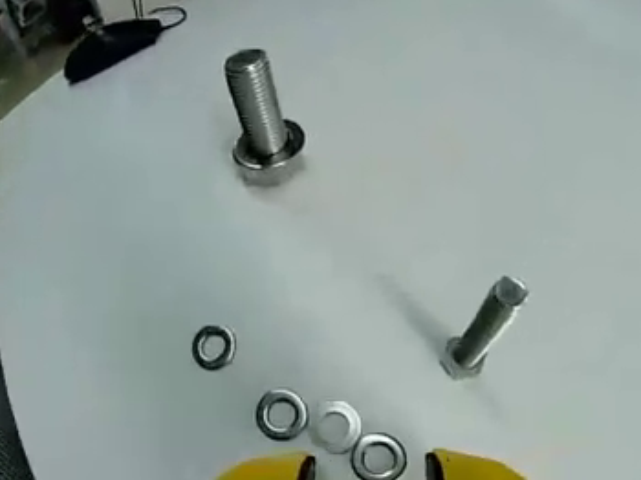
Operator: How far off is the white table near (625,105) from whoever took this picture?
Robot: 8.2 inches
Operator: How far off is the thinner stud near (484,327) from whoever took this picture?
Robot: 3.9 inches
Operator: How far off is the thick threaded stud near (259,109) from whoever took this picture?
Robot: 6.4 inches
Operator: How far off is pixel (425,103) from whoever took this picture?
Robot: 8.6 inches
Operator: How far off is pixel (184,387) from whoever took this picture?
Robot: 5.7 inches
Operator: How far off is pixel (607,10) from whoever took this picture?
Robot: 12.4 inches
